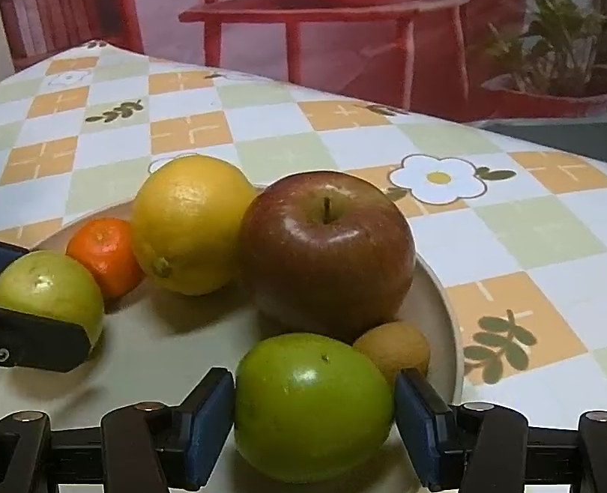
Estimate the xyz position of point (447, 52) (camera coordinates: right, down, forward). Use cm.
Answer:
(24.1, -32.9, 88.6)

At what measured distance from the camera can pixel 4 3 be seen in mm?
687

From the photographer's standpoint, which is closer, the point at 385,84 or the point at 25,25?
the point at 25,25

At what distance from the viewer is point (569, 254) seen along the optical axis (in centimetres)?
25.8

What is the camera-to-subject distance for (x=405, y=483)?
0.14 meters

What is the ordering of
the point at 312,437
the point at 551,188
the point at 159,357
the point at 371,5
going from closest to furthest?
1. the point at 312,437
2. the point at 159,357
3. the point at 551,188
4. the point at 371,5

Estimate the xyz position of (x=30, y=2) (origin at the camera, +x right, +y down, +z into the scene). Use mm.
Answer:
(-403, -359, 699)

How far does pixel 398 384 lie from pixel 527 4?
3.033 ft

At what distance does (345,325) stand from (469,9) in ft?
2.69

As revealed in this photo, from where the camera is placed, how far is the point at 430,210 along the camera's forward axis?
29.2cm

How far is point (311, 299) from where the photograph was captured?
0.617 feet

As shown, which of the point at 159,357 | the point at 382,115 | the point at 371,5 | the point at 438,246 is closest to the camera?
the point at 159,357

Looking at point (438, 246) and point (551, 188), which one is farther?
point (551, 188)

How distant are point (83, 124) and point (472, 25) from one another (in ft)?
2.31

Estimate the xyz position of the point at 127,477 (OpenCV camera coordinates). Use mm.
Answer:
(-25, 33, 73)

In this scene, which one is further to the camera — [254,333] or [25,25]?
[25,25]

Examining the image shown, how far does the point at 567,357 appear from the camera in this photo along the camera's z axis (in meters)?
0.21

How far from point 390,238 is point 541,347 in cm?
8.5

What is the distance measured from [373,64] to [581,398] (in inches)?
30.43

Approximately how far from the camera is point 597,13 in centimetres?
87.1

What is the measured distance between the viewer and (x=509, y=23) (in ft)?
2.86

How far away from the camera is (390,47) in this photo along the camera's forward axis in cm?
86.3

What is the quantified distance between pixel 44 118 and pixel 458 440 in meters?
0.43
